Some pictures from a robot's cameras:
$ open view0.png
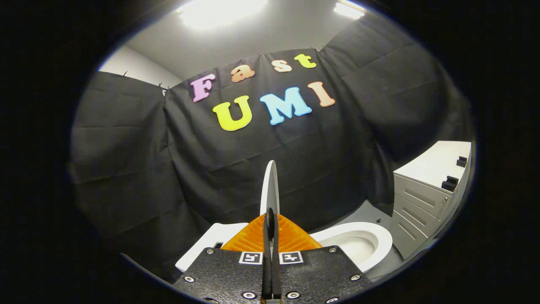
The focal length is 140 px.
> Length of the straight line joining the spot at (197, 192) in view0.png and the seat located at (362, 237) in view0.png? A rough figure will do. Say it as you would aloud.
One hundred eighteen centimetres
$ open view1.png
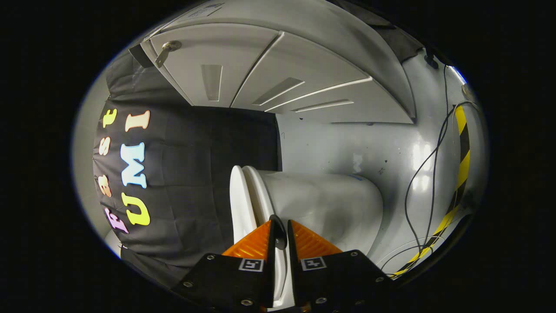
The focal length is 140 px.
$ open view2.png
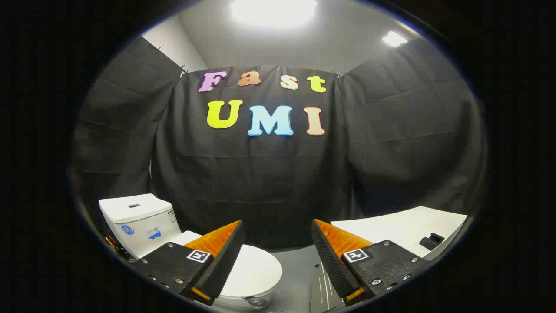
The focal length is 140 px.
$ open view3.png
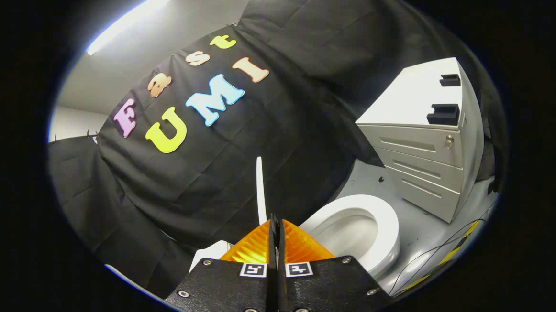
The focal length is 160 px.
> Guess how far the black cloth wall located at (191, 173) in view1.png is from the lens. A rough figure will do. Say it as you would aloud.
Ninety centimetres
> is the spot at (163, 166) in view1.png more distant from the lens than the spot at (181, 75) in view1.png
Yes
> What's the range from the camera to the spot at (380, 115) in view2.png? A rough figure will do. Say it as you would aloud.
Ninety-one centimetres
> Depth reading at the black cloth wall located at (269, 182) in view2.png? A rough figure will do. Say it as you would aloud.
One hundred eleven centimetres
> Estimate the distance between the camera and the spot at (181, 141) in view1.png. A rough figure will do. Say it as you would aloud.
Eighty-seven centimetres
